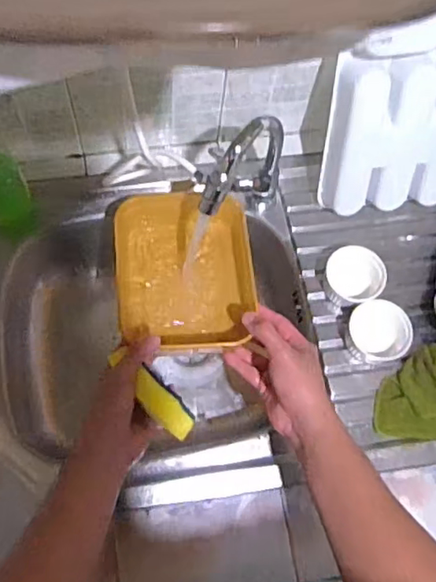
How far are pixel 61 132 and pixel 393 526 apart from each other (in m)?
0.609

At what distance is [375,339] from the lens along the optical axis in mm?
749

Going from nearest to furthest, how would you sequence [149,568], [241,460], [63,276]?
[149,568] < [241,460] < [63,276]

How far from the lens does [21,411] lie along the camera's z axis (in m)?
0.768

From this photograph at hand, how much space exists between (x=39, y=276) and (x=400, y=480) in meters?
0.572

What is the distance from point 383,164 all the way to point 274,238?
17.7 centimetres

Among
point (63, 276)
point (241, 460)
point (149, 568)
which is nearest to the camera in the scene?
point (149, 568)

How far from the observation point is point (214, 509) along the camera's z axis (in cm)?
68.5

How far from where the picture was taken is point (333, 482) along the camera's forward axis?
550mm

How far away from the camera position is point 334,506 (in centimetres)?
54.1

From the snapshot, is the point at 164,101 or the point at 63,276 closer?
the point at 164,101

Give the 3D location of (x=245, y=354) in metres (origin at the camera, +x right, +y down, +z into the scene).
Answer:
(0.031, 0.076, 0.704)

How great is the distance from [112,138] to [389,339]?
0.462m

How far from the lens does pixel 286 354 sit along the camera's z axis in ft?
2.038

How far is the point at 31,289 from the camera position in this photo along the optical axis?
2.753 ft

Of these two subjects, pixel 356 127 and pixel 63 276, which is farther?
pixel 63 276

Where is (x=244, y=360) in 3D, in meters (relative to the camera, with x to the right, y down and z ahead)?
(0.030, 0.082, 0.698)

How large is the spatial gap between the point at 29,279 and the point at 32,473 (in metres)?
0.273

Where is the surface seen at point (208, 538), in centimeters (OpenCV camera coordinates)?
(-1.3, 28.5, 67.8)

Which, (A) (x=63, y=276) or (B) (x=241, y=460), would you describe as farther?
(A) (x=63, y=276)

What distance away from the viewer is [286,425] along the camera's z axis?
62.2cm

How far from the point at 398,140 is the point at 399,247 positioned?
0.173m

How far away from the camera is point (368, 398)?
0.764 metres
